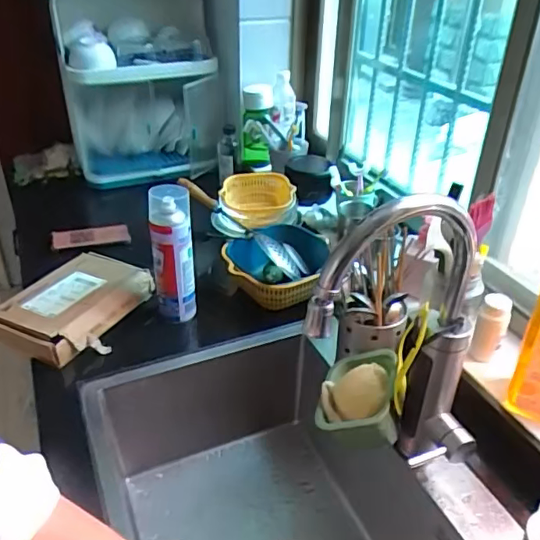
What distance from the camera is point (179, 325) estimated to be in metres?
0.93

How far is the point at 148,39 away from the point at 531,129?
87.1cm

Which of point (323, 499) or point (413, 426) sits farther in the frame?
point (323, 499)

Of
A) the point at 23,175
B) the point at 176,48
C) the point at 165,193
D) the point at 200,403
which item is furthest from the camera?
the point at 23,175

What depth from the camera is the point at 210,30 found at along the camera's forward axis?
136.2cm

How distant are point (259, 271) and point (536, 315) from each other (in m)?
0.47

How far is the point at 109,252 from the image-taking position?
1.06 metres

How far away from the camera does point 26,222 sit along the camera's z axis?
134.9 centimetres

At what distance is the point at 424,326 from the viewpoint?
625mm

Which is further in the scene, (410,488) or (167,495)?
(410,488)

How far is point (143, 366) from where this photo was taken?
84.2cm

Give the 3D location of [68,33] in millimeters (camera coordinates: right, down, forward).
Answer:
(-454, -531, 1220)

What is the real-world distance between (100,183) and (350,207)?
0.66 meters

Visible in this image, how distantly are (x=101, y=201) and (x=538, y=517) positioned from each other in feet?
3.66

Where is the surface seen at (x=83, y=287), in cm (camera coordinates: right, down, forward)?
(-32.0, 3.0, 92.8)

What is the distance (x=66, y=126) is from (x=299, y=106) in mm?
621

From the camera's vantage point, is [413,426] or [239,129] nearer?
[413,426]

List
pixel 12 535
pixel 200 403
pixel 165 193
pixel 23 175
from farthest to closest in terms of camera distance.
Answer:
pixel 23 175 → pixel 200 403 → pixel 165 193 → pixel 12 535

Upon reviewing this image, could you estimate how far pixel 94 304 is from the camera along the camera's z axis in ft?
2.93

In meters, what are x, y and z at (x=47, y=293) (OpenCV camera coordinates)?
(-0.377, 0.039, 0.916)

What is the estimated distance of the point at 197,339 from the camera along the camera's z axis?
3.039 ft

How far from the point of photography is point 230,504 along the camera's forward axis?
0.89 metres

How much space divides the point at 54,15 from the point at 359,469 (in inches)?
46.68
